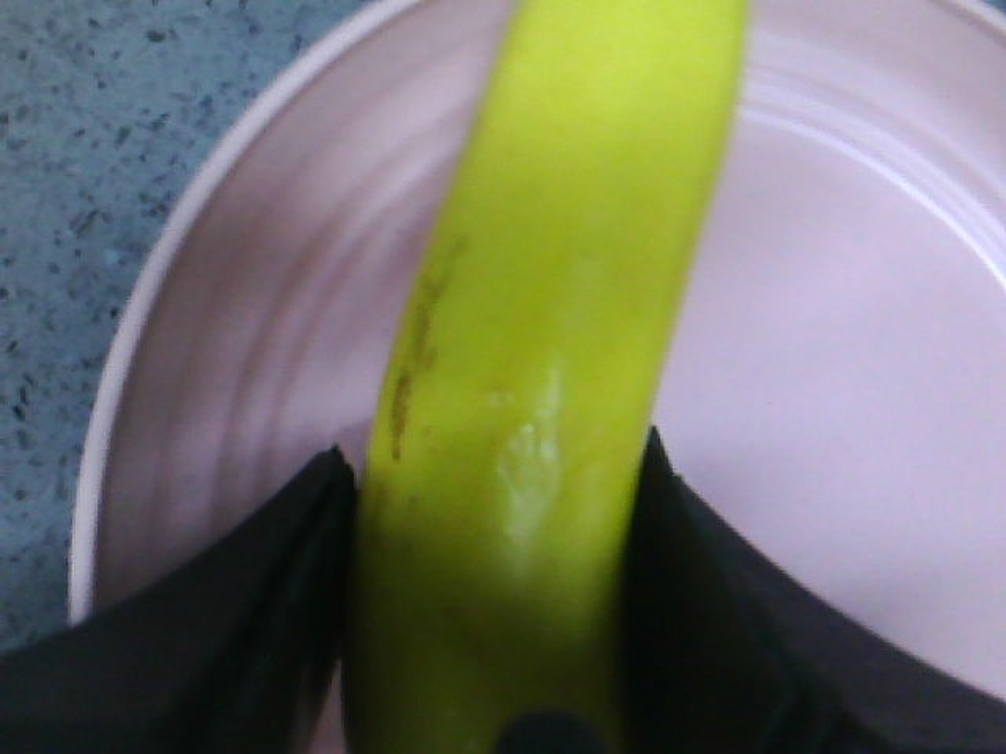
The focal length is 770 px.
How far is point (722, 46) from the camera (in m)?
0.12
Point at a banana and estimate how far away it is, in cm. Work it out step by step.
Pixel: (522, 377)
Opposite edges: (393, 349), (653, 395)
Span in pixels = √((653 - 393)² + (395 - 349)²) = 264 px
Physical span ≈ 3.9 cm
Distance from the camera = focal length × physical span / span in pixels = 770 × 3.9 / 264 = 11.4 cm
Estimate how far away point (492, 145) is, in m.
0.12
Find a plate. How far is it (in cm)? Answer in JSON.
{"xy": [833, 401], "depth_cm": 14.6}
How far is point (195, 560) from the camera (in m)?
0.09
